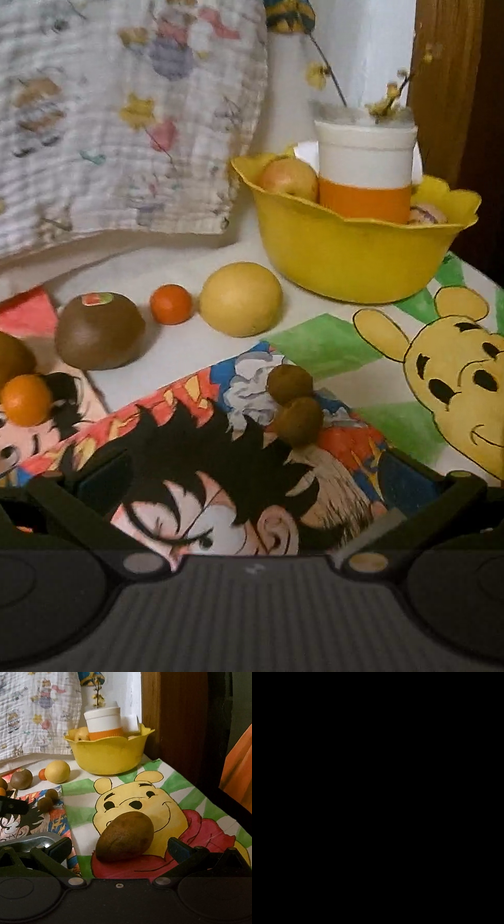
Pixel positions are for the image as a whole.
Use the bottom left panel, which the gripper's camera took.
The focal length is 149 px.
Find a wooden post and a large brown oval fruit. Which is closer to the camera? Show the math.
Wooden post: pixel (183, 715), depth: about 34.1 cm
Large brown oval fruit: pixel (125, 837), depth: about 15.2 cm
Comparison: 15.2 < 34.1
Closer: large brown oval fruit
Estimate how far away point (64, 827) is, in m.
0.210
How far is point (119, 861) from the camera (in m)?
0.170
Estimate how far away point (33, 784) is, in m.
0.347
